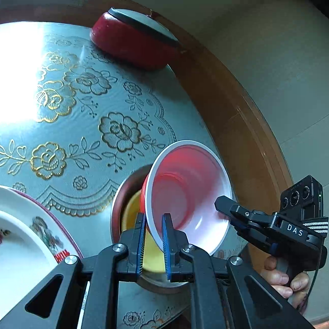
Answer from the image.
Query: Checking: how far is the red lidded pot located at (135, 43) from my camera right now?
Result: 14.0 inches
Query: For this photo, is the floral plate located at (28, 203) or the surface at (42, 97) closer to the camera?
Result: the floral plate located at (28, 203)
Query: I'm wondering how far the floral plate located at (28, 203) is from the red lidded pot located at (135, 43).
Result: 18.7 inches
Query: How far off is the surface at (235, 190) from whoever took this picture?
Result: 42.8 inches
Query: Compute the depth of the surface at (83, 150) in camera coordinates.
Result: 8.4 inches
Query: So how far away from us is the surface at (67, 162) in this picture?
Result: 7.4 inches
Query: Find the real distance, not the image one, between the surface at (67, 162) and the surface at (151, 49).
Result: 16.6 inches
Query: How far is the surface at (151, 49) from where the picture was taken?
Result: 15.3 inches
